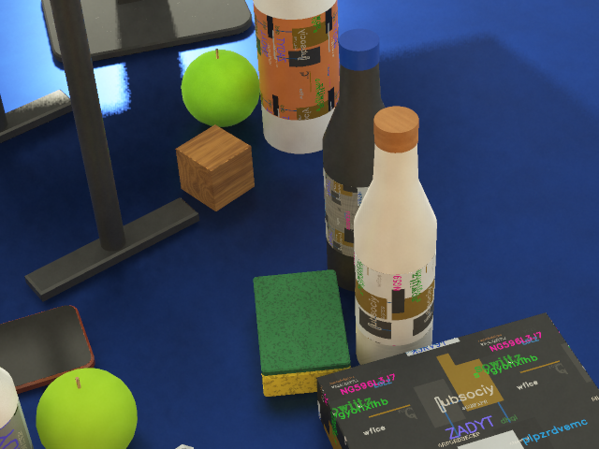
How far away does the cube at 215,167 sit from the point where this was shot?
About 1.077 m.

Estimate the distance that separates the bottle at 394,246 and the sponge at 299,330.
About 0.134 m.

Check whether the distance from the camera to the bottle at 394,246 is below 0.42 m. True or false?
False.

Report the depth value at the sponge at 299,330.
About 0.949 m.

